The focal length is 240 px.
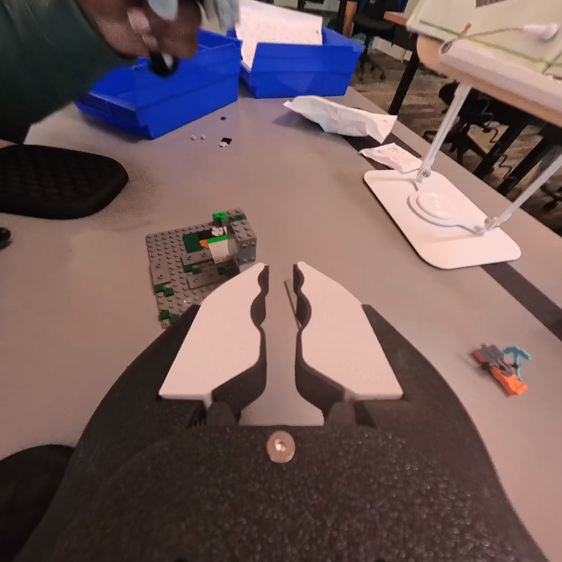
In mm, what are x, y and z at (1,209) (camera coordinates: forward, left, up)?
(278, 330, 85)

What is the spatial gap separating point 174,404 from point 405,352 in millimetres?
69

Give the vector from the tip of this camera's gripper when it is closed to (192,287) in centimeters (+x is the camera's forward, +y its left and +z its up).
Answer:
(9.9, 9.2, -1.6)

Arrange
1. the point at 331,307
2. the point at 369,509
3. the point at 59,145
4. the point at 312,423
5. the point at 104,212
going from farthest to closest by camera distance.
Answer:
the point at 59,145, the point at 104,212, the point at 312,423, the point at 331,307, the point at 369,509

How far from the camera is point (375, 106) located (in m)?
0.636

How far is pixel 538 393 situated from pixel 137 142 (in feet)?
2.054

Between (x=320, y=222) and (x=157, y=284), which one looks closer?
(x=157, y=284)

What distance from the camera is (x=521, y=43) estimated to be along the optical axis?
0.773 feet

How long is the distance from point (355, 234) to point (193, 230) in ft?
0.704

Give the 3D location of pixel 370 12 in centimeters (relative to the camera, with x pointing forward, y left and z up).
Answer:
(294.3, -111.3, 335.2)

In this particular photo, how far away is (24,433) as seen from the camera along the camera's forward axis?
0.166 metres

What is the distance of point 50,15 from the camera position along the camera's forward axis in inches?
8.50

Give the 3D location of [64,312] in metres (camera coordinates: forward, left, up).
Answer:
(0.220, 0.202, -0.030)

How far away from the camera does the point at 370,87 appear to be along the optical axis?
3116 millimetres

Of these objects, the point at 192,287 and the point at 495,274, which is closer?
the point at 192,287

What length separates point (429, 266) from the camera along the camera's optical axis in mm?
308

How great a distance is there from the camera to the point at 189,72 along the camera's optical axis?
0.411 meters

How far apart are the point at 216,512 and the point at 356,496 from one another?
0.025 metres

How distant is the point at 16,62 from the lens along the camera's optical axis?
0.233m

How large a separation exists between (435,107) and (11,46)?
3.999 meters

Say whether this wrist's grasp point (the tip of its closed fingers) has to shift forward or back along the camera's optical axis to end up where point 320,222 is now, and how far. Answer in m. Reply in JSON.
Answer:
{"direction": "forward", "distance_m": 0.191}

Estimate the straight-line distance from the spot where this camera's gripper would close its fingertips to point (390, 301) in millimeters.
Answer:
179

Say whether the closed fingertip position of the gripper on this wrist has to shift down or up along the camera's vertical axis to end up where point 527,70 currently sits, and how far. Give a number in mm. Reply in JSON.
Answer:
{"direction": "up", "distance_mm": 192}

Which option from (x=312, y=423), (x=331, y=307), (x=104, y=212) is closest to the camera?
(x=331, y=307)

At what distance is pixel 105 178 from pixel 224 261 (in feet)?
0.684

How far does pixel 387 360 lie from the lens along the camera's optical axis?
7.2 centimetres

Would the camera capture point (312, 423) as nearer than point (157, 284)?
Yes
